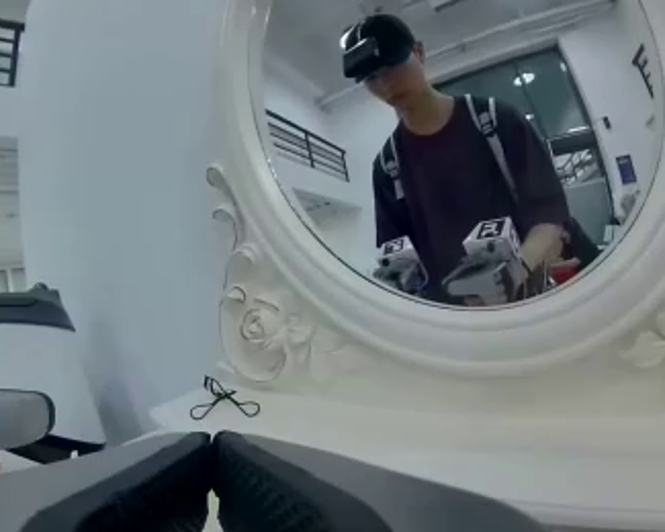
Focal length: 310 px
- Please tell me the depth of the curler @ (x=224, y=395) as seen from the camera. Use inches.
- 14.0 in
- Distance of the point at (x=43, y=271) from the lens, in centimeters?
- 98.7 cm
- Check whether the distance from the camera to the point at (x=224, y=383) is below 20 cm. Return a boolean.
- false
